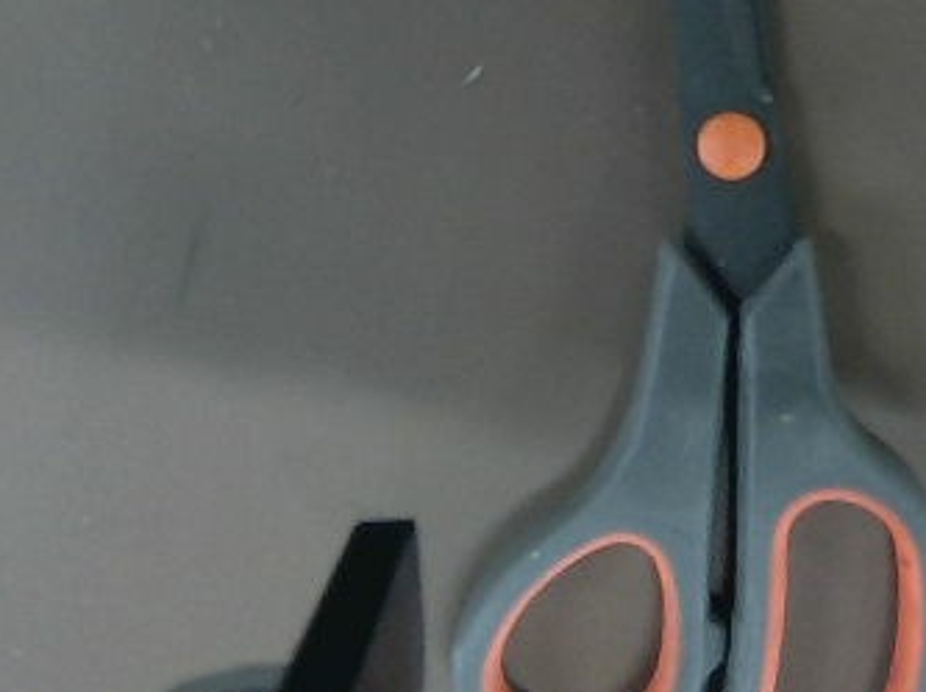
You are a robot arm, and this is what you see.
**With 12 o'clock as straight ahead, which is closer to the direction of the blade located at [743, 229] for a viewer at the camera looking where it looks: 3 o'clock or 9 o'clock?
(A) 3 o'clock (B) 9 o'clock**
A

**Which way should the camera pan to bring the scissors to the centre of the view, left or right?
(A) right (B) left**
A

